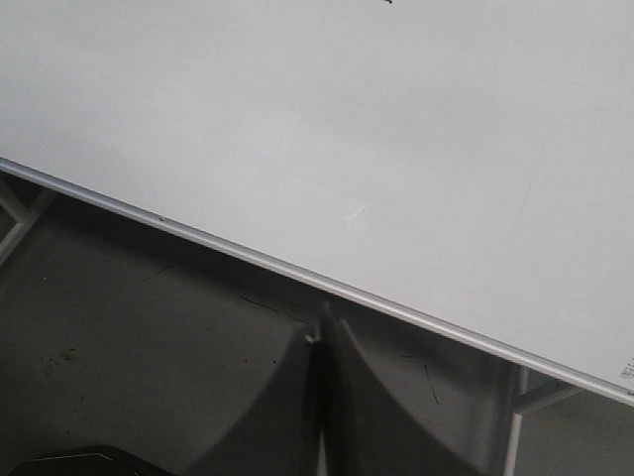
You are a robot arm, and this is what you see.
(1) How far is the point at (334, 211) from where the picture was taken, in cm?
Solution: ~48.9 centimetres
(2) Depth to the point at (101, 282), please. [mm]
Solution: ~1263 millimetres
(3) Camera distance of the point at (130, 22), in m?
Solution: ~0.461 metres
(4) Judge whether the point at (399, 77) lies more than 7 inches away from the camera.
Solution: yes
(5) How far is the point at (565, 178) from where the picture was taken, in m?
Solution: ~0.412 metres
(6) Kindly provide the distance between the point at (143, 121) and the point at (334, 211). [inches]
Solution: ~8.6 inches
